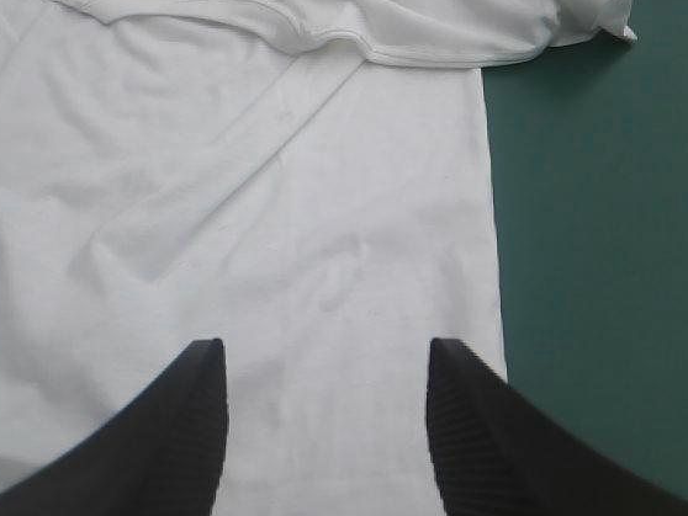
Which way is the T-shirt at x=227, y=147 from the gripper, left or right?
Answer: left
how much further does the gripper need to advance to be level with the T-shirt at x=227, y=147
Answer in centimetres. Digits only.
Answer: 28.9
